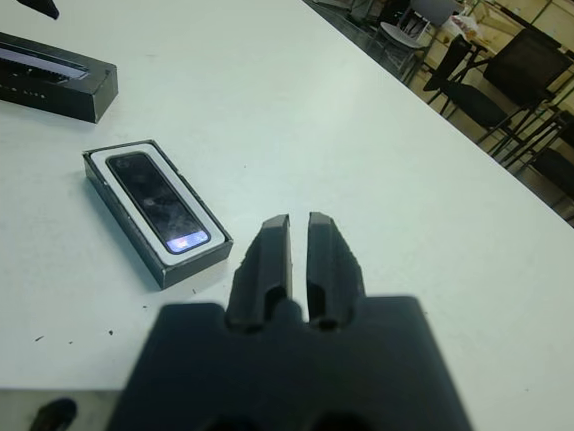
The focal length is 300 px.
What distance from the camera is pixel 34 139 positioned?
0.738 feet

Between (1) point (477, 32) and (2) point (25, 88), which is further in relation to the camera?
(1) point (477, 32)

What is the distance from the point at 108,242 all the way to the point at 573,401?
401 millimetres

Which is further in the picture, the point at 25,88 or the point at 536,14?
the point at 536,14

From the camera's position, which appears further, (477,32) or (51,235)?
(477,32)

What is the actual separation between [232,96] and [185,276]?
0.247 m

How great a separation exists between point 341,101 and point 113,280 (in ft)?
1.304

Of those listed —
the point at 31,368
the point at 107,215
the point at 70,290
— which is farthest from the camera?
the point at 107,215

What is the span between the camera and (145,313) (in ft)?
0.565

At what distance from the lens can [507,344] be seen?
25.5 centimetres

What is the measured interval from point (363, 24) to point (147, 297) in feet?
13.718

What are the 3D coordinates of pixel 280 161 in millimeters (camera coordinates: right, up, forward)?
(-7, 56, 311)

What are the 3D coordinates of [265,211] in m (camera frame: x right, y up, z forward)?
(-0.019, 0.003, 0.259)

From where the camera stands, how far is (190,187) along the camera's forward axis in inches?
8.53

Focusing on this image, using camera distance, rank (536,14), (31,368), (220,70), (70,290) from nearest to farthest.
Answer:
(31,368), (70,290), (220,70), (536,14)

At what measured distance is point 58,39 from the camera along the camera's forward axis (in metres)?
0.314

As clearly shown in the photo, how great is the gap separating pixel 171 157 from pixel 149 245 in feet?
0.356

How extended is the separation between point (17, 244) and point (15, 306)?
1.55 inches

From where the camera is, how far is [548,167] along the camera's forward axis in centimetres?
201.3

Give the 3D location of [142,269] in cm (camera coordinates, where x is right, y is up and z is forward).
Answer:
(-9.1, -3.4, 18.8)

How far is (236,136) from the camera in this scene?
0.313 metres

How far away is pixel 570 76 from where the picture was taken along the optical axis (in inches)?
99.37

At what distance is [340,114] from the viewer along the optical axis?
0.431m
